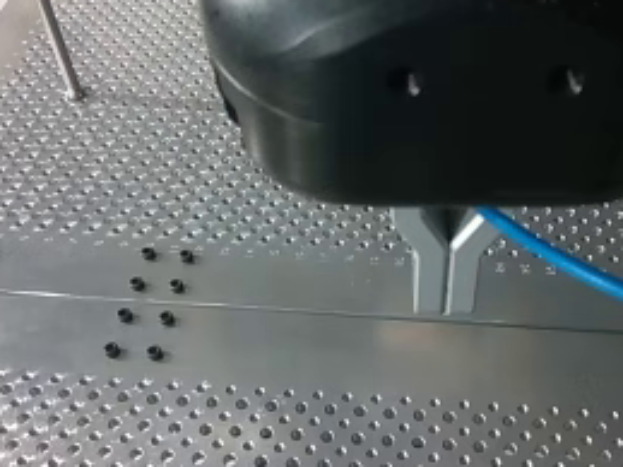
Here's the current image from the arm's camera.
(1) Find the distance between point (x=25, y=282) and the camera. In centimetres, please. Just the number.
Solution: 58.2
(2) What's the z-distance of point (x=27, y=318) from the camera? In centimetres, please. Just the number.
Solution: 55.8
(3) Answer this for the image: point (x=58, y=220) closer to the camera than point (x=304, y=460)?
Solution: no
